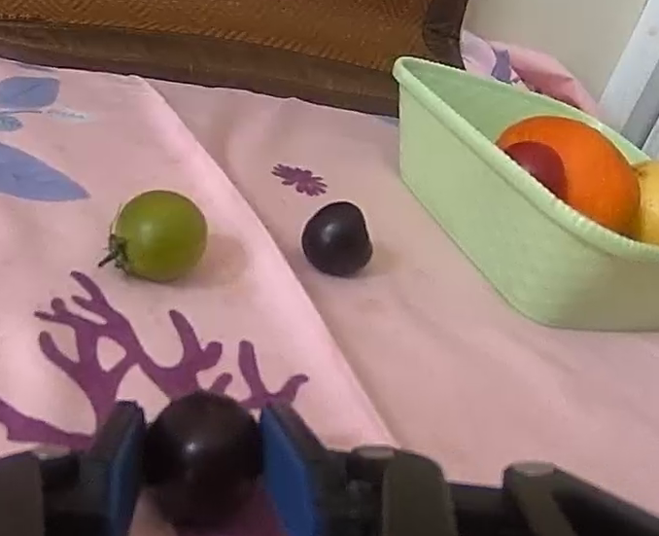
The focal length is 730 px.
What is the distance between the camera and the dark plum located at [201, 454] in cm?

roughly 13.1 cm

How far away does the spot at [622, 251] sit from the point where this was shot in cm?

roughly 25.3 cm

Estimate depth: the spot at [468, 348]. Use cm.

roughly 25.5 cm

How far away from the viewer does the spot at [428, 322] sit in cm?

roughly 25.9 cm

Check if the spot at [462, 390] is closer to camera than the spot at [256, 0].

yes

